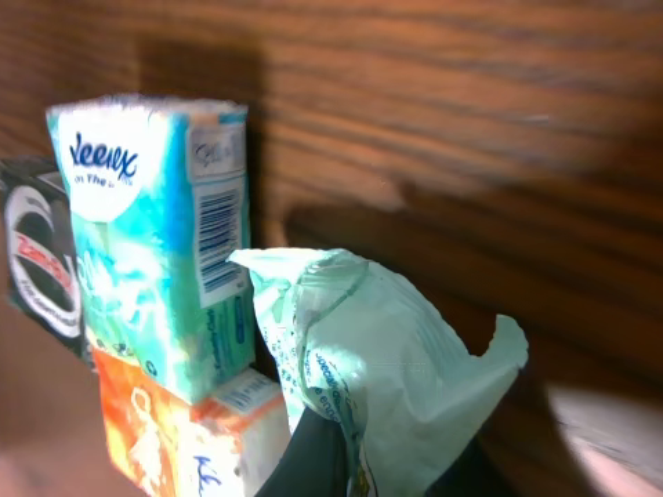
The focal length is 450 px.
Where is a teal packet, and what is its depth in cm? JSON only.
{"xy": [148, 151], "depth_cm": 10.0}
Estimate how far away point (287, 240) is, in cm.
12.1
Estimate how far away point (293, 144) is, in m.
0.111
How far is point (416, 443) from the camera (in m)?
0.065
